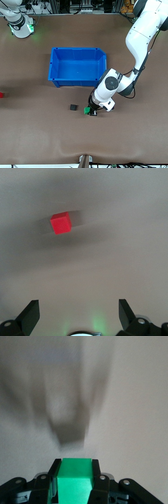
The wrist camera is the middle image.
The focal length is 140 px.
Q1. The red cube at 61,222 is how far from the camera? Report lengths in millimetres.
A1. 282 millimetres.

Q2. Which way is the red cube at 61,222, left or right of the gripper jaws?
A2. I'm going with left.

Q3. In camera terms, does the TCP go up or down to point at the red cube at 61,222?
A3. Shift up, then it points at the red cube at 61,222.

